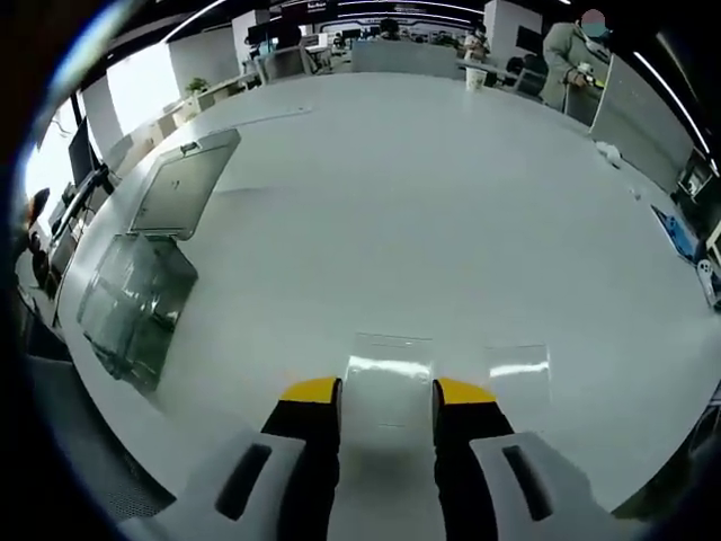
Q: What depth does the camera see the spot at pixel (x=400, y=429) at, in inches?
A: The spot at pixel (x=400, y=429) sits about 4 inches away.
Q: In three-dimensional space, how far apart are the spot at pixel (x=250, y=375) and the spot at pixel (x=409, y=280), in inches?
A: About 5 inches.
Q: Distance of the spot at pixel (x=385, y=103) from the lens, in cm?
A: It's 40 centimetres away.
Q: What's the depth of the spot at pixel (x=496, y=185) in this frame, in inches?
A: Roughly 9 inches.
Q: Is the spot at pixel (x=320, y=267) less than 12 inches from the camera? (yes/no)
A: Yes.
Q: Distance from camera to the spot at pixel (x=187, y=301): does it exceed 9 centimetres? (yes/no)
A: Yes.
